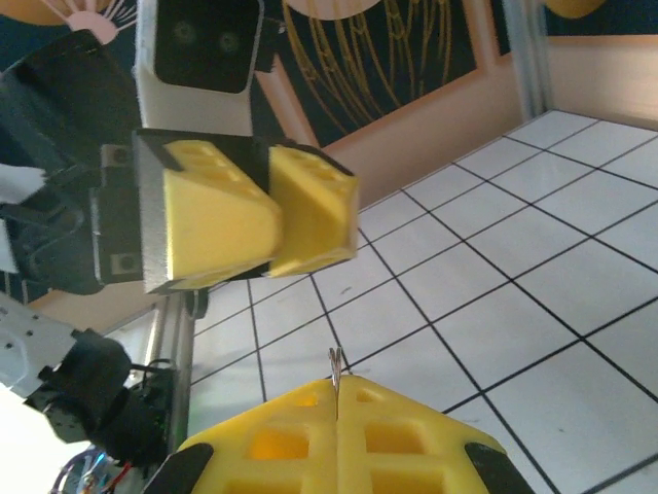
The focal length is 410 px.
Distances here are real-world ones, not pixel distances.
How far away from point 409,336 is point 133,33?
545 mm

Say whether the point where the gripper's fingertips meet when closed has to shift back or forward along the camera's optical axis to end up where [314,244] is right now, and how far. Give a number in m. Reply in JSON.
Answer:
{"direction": "forward", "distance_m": 0.056}

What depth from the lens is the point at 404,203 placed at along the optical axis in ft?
2.17

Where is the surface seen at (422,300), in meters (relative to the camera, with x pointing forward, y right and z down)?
(0.474, 0.109, 0.057)

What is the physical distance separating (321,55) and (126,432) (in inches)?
22.66

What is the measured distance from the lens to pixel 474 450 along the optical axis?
6.1 cm

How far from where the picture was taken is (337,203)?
0.14 metres

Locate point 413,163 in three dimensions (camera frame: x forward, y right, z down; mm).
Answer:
(741, 155, -161)

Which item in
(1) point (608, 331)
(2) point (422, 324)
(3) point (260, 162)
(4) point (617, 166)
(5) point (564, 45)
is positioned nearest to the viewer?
(3) point (260, 162)

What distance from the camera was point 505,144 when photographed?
67.6 cm

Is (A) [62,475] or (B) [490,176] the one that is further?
(B) [490,176]

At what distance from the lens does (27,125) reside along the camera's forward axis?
22.1 cm

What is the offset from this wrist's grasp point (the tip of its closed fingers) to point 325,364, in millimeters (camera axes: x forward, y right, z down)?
(363, -6, 93)

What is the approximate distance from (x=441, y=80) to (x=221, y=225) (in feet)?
2.23

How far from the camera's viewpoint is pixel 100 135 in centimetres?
22.0

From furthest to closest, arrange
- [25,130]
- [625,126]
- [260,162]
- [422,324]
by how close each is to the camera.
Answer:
[625,126]
[422,324]
[25,130]
[260,162]

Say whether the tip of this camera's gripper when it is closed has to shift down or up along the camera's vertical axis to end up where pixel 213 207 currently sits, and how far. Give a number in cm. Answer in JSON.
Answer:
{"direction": "up", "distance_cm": 4.7}

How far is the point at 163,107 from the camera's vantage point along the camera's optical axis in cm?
17.2

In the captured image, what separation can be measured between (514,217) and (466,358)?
0.22m

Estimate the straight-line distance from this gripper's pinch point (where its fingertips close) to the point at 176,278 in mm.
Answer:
64

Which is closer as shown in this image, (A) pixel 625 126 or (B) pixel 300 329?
(B) pixel 300 329

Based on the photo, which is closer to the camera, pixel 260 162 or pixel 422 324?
pixel 260 162

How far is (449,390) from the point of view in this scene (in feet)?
1.21

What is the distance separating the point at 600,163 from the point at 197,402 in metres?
0.60

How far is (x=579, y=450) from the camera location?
11.37 inches

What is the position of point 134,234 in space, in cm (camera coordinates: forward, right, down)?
(16.9, -8.1, -0.7)

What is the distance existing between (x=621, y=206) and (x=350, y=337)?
0.34 metres
